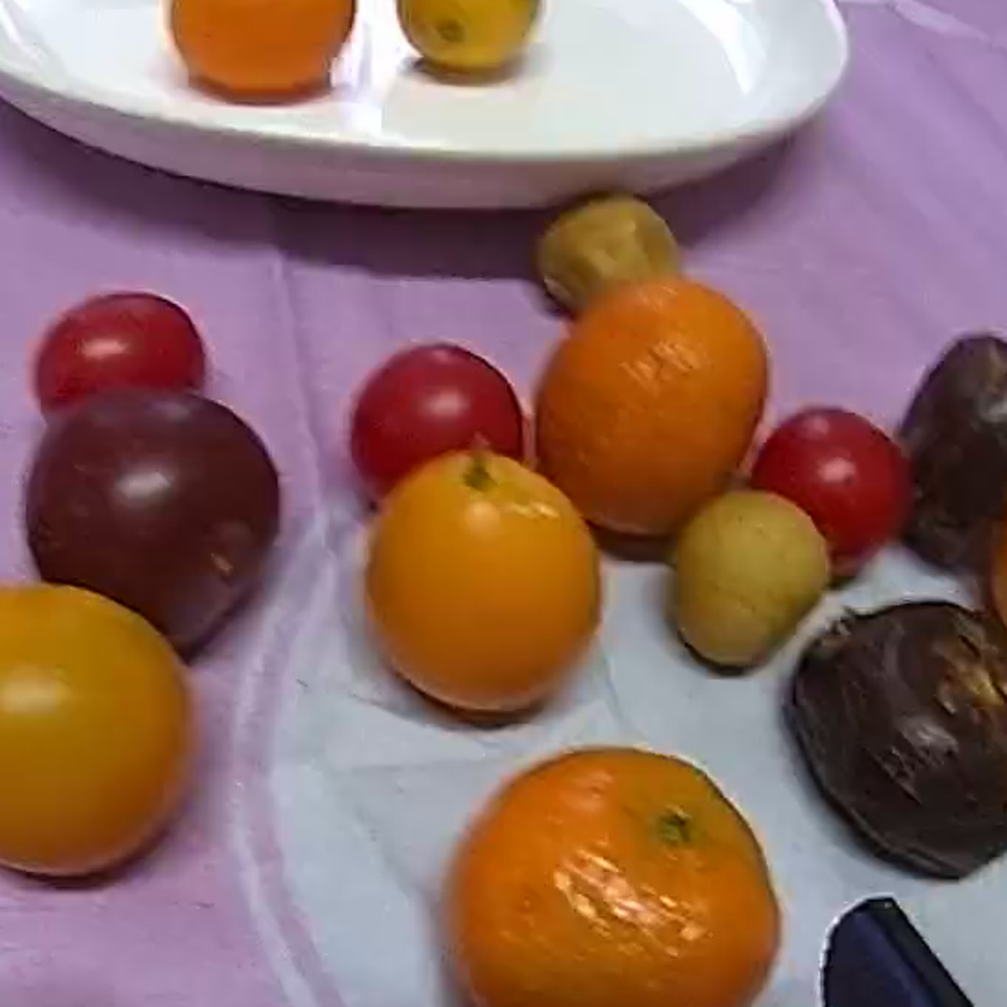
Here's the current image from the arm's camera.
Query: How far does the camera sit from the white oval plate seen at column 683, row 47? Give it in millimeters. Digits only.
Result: 301
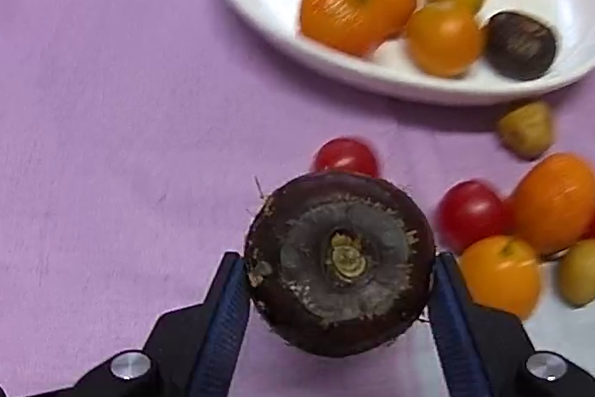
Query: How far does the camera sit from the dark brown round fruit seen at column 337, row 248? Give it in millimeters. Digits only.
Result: 112
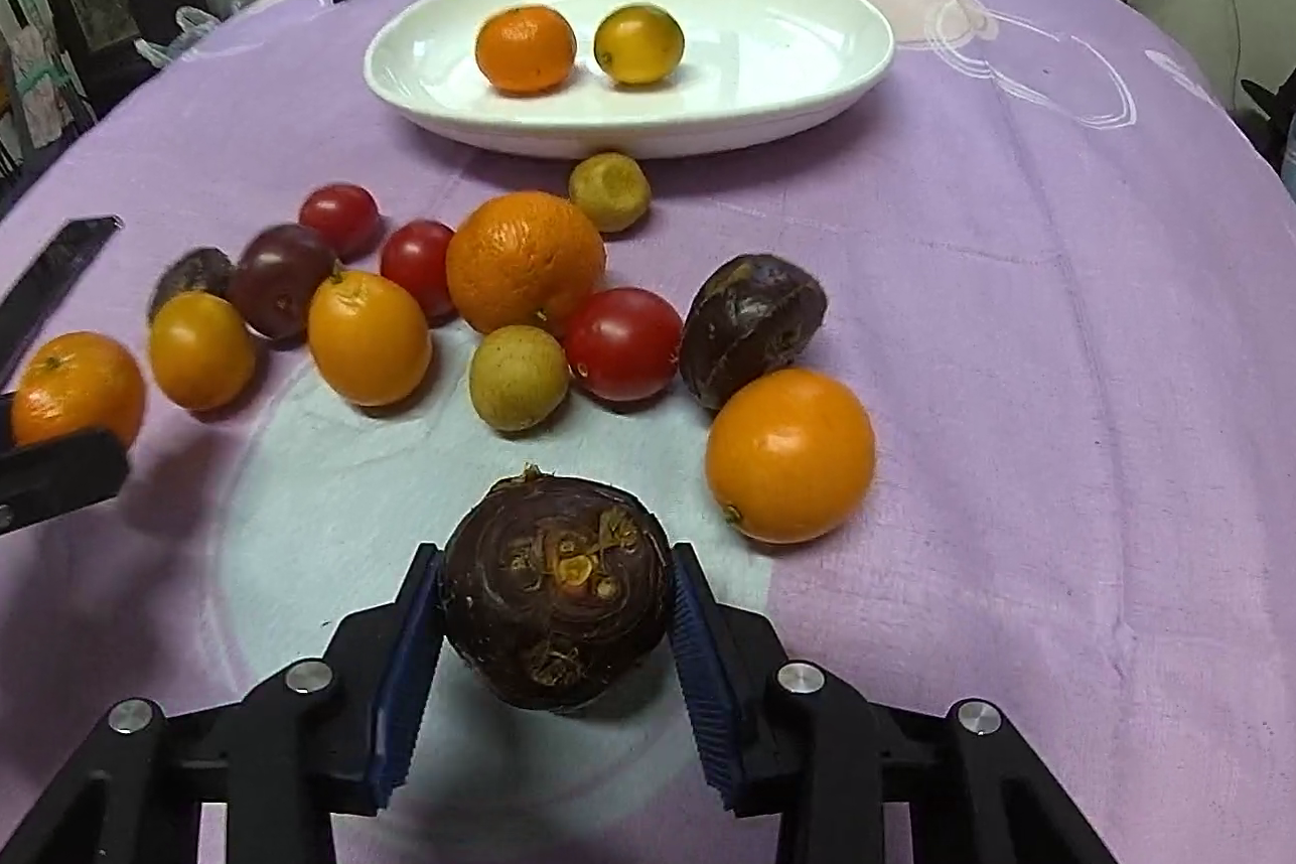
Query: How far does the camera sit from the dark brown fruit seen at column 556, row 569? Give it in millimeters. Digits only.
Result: 103
